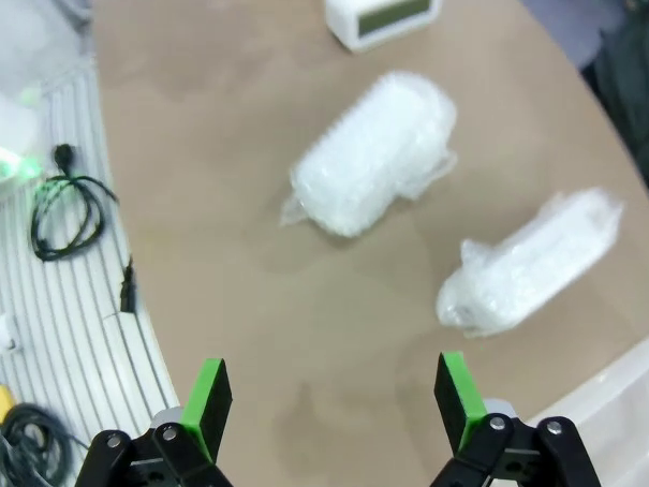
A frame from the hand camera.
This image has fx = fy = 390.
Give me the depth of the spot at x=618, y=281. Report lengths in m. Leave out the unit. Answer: 0.351
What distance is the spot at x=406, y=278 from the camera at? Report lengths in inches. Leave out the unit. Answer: 14.2
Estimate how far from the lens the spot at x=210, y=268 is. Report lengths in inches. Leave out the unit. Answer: 14.6
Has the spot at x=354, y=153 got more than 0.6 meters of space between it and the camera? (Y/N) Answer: N
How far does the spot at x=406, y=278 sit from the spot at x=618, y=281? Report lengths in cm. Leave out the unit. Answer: 25.4
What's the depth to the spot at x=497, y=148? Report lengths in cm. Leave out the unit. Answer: 39.1
